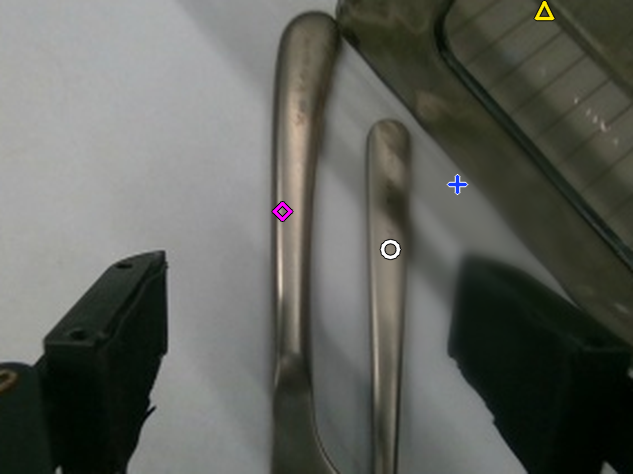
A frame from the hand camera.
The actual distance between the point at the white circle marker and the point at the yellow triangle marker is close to 9.3 centimeters.
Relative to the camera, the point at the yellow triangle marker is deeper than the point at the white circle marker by 2.2 centimeters.
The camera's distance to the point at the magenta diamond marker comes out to 14.0 centimeters.
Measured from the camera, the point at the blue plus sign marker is 15.0 centimeters away.
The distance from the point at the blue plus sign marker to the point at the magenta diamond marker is 5.3 centimeters.
